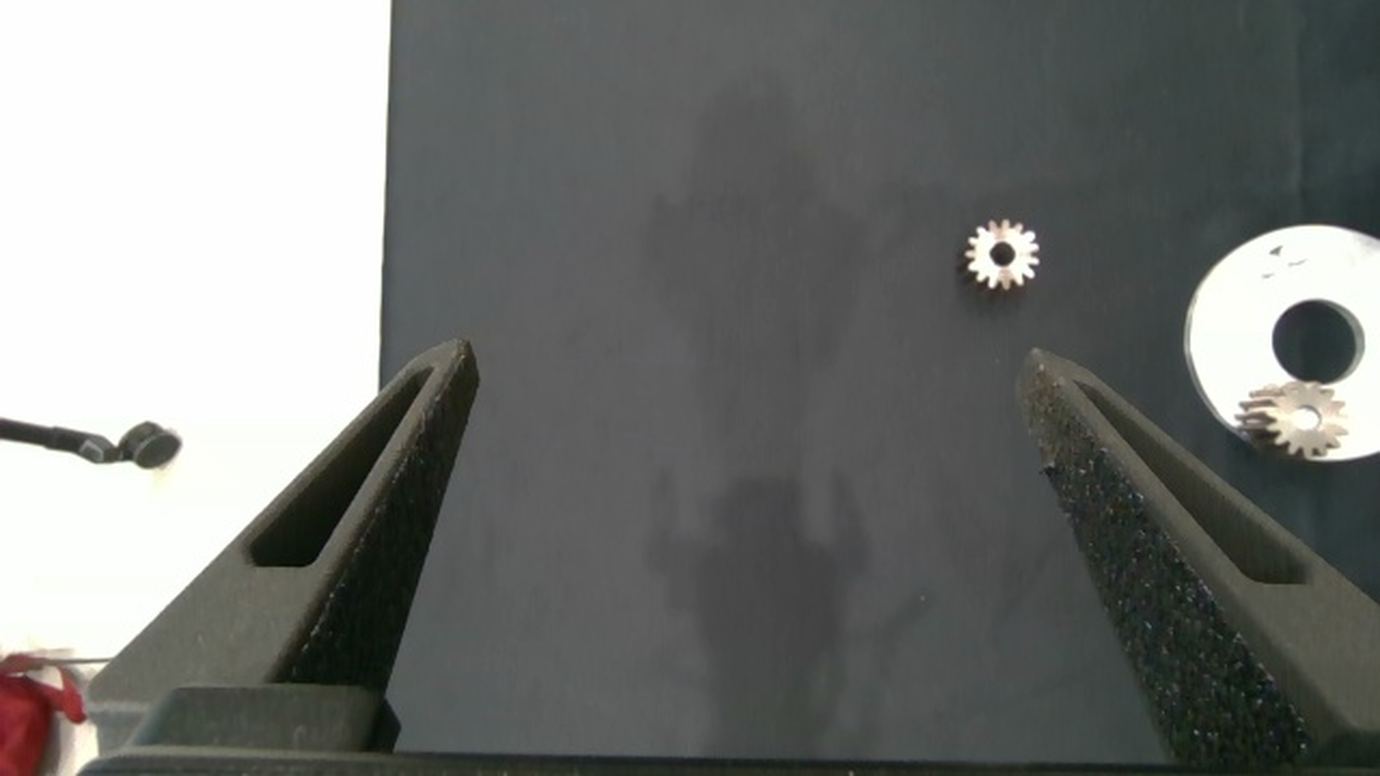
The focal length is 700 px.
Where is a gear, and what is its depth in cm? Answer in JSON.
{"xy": [1003, 248], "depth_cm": 41.6}
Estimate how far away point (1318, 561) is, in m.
0.080
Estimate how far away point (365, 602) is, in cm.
8.0
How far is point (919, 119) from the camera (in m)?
0.447
